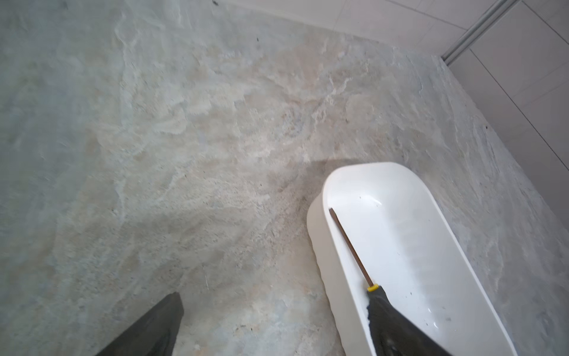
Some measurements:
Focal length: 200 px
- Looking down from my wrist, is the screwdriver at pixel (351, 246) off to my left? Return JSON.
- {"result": false}
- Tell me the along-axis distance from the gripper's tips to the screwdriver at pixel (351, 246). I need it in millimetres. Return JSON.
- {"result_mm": 121}
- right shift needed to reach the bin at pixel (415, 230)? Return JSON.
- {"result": true}
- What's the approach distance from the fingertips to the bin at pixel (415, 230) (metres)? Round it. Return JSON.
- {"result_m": 0.14}
